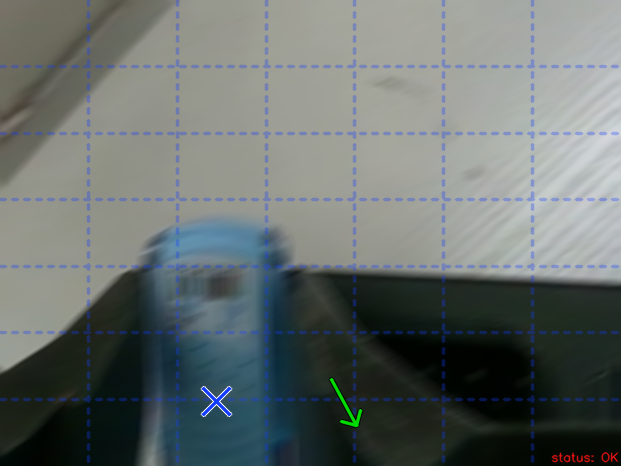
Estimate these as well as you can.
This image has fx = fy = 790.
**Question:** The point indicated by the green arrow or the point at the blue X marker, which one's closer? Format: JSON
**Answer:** {"answer": "point indicated by the green arrow"}

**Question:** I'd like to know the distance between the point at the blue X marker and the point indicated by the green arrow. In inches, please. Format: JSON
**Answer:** {"answer_in": 2.5}

